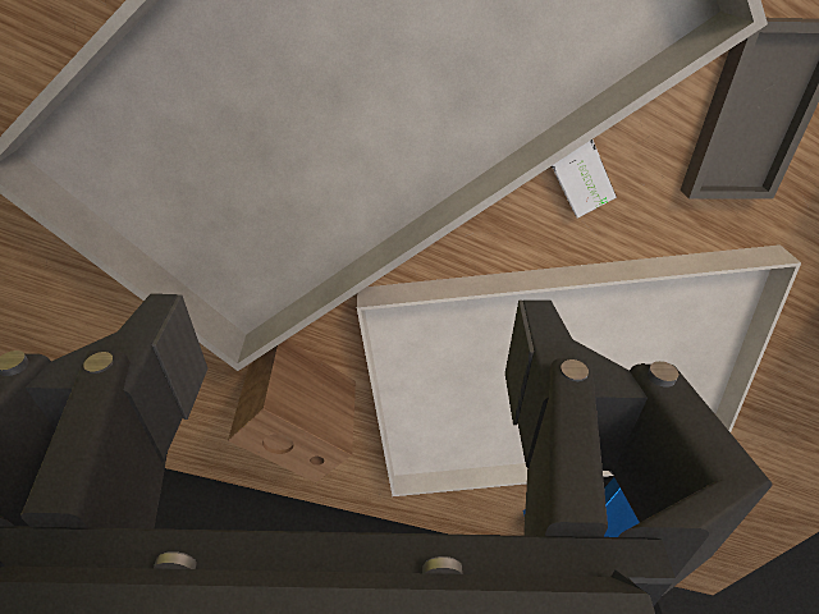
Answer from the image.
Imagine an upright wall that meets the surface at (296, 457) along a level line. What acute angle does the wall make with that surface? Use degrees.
~89 deg.
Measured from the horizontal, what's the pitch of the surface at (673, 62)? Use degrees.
~90 deg.
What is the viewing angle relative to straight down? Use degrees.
~37 deg.
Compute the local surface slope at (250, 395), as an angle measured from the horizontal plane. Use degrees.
~90 deg.
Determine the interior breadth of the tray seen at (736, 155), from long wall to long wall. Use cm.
~5 cm.
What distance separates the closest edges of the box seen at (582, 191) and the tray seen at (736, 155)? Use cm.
~5 cm.
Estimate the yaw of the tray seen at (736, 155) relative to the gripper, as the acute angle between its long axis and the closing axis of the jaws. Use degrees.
~89 deg.
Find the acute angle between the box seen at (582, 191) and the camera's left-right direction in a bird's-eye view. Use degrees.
~58 deg.
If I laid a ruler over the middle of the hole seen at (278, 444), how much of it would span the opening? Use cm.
~2 cm.
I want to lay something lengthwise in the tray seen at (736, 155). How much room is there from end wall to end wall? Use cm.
~9 cm.
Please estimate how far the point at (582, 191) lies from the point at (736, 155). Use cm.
~10 cm.
